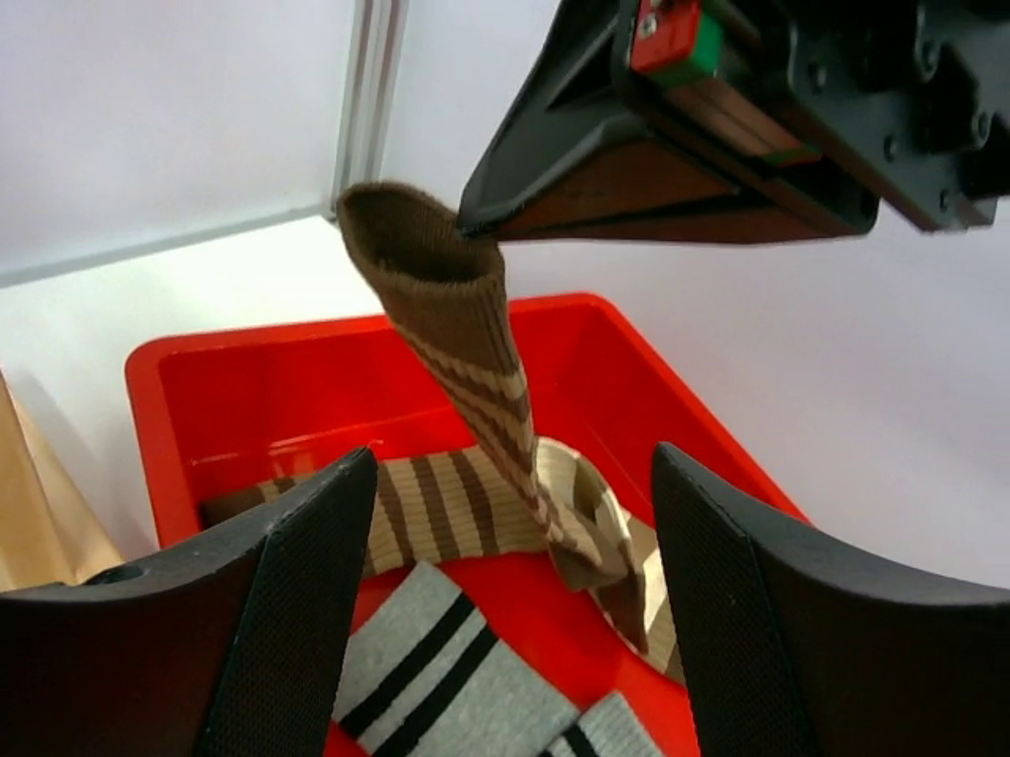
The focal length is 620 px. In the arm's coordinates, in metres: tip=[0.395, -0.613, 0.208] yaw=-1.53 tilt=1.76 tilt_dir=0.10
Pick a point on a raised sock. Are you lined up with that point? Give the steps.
Raised sock: pixel (474, 363)
Where the gripper would land if it went straight down: (507, 458)
Error right in the image ≈ -0.012 m
Error up in the image ≈ 0.018 m
Image right, in the arm's axes = (cos(yaw), sin(yaw)) = (cos(-1.53), sin(-1.53)) = (0.041, -0.999)
Image up, in the arm's axes = (-sin(yaw), cos(yaw)) = (0.999, 0.041)
Move = error right · image right + error up · image up = -0.012 · (0.041, -0.999) + 0.018 · (0.999, 0.041) = (0.017, 0.013) m
Target = tip + move = (0.395, -0.613) + (0.017, 0.013) = (0.412, -0.600) m
Length of the move = √(0.017² + 0.013²) = 0.021 m
Lined up (within 0.02 m)? 0.021 ≥ 0.02, so no
